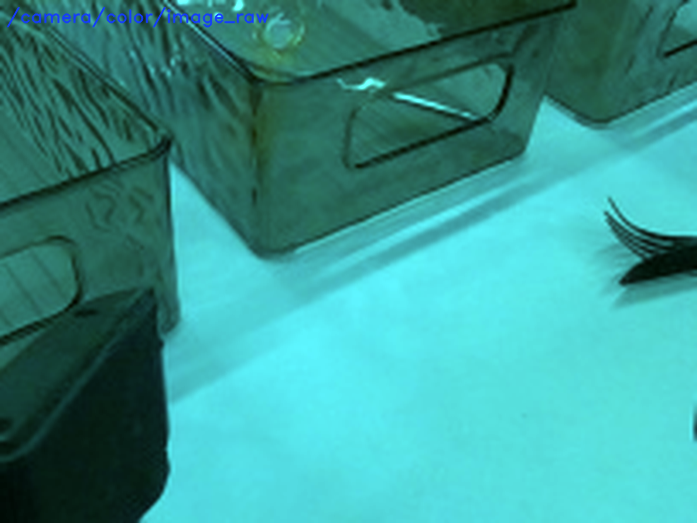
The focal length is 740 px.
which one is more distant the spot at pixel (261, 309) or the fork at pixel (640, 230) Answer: the fork at pixel (640, 230)
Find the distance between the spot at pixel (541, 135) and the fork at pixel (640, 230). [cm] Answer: 8.0 cm
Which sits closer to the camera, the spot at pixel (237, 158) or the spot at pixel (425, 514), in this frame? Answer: the spot at pixel (425, 514)
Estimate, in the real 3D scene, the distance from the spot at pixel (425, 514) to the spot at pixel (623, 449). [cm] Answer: 7.1 cm
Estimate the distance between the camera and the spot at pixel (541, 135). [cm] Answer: 37.2 cm
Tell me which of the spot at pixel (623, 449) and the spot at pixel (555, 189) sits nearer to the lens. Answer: the spot at pixel (623, 449)
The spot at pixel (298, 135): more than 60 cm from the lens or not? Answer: nope
